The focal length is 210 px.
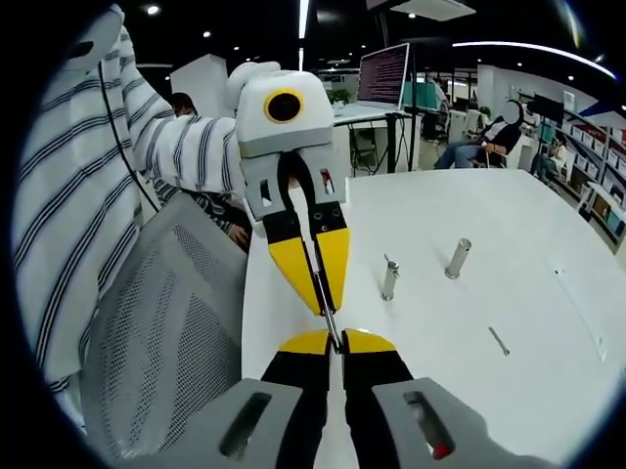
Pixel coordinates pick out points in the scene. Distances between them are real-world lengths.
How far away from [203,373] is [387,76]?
2.775ft

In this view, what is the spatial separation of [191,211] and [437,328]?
396mm

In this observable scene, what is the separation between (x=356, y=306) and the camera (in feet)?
0.861

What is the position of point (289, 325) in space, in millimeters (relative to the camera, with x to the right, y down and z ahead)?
(-47, 111, 248)

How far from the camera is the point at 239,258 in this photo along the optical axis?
1.146ft

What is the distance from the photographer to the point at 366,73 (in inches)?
24.50

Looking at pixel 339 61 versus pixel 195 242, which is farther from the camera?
pixel 339 61

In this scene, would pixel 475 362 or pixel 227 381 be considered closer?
pixel 475 362

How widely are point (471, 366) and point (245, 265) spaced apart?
0.388 metres

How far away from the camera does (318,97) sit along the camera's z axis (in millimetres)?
118

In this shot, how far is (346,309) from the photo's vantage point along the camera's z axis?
260mm

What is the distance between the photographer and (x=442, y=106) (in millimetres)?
2858

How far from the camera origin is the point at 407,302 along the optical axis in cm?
25.6

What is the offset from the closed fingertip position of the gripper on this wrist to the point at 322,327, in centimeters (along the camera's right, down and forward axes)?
(-0.9, 4.8, 11.7)

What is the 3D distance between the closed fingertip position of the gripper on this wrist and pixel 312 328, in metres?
0.129

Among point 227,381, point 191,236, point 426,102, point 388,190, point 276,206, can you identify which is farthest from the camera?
point 426,102

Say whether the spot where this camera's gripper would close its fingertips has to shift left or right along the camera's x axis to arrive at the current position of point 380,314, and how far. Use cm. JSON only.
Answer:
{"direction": "right", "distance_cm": 6.7}

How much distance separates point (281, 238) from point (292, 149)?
0.078 metres

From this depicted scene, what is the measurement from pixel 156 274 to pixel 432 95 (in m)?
1.951

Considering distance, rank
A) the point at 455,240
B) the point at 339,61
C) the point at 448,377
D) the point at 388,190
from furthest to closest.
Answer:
1. the point at 339,61
2. the point at 388,190
3. the point at 455,240
4. the point at 448,377

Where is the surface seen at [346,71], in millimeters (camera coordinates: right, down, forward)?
(562, -4548, 4246)

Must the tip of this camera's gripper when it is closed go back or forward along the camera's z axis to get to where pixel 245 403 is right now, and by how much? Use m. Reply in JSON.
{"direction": "back", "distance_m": 0.078}

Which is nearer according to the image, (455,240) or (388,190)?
(455,240)

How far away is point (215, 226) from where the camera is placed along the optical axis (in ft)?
1.065

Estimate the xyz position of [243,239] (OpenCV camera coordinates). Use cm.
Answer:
(-37.4, 0.1, 88.5)

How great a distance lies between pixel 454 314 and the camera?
227mm

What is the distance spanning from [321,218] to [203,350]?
0.752 feet
